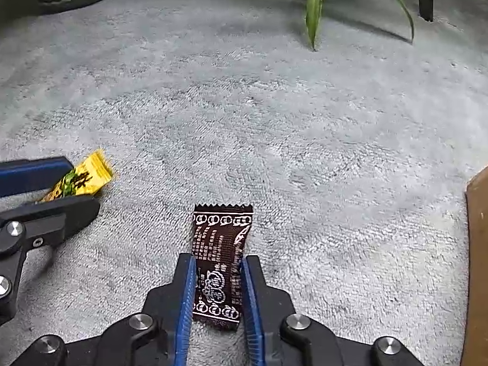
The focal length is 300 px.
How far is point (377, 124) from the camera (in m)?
0.151
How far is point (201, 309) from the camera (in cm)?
12.0
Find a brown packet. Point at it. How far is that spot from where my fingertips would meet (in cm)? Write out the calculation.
Where the fingertips would meet: at (217, 270), depth ~ 12.9 cm
Brown packet: at (220, 260), depth ~ 12.1 cm
Forward = object depth - fingertip depth = 12.1 - 12.9 = -0.8 cm
Right of the fingertips ~ 0.1 cm
Down from the fingertips ~ -0.7 cm
Total distance = sqrt(forward**2 + right**2 + down**2) = sqrt((-0.8)**2 + 0.1**2 + (-0.7)**2) = 1.1 cm
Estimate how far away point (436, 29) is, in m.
0.181
